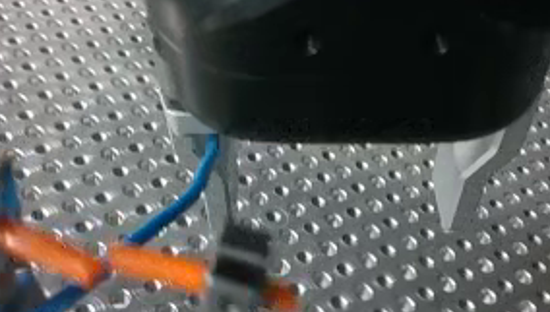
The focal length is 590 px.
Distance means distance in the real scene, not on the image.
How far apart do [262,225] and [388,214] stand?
7.1cm

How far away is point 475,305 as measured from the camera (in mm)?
275

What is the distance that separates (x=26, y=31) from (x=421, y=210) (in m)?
0.262

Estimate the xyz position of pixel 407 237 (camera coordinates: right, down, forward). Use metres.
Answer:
(0.069, 0.042, 0.302)

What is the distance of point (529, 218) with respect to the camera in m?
0.333

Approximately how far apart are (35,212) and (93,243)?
32 millimetres

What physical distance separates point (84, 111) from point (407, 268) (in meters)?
0.192

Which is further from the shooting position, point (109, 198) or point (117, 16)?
point (117, 16)

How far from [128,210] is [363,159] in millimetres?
137

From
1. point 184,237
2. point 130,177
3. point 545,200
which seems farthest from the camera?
point 545,200

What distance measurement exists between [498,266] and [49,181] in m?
0.227

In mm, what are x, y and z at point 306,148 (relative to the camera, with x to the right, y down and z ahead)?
(18, -4, 339)

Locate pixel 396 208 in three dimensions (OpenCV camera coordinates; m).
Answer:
(0.065, 0.028, 0.314)

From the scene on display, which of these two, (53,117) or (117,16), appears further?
(117,16)

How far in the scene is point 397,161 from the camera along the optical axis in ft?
1.134

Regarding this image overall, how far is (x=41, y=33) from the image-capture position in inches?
14.77

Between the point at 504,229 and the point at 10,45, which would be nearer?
the point at 504,229

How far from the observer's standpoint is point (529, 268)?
0.299 meters

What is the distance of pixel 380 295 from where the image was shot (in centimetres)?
26.9

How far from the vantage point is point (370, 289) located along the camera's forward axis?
0.889 ft

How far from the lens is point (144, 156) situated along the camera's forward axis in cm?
31.0

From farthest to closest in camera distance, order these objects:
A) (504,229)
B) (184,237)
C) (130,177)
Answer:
(504,229), (130,177), (184,237)

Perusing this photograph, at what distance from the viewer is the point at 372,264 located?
0.287 m
